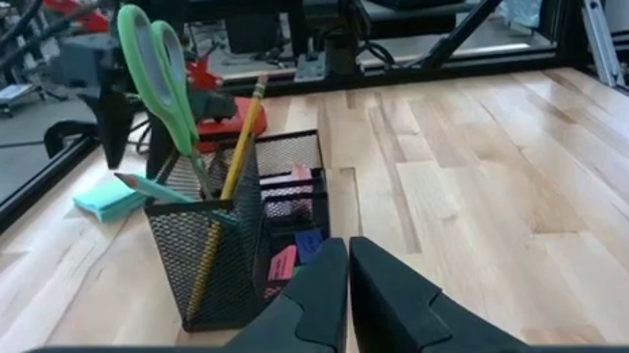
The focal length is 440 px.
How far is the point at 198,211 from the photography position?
25.6 centimetres

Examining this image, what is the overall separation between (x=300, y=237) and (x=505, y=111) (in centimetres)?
35.5

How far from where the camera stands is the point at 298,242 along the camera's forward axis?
33.9 cm

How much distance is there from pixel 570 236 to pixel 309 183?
0.213 m

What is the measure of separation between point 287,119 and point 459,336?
1.845ft

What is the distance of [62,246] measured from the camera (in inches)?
15.78

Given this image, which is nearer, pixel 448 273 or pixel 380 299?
pixel 380 299

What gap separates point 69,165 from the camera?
0.547 m

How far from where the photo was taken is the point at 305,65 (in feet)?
2.495

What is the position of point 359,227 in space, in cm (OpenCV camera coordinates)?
(3.8, 4.4, 38.0)

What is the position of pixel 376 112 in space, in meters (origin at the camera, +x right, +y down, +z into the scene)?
(0.083, -0.085, 0.592)

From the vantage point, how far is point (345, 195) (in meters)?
0.428

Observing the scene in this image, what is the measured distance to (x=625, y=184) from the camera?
1.305ft

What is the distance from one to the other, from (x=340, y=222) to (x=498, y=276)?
136 mm

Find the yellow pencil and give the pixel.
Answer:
(234, 167)

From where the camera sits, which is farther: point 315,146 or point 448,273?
point 315,146

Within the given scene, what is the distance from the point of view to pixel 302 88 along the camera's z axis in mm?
702

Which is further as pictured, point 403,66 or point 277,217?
point 403,66
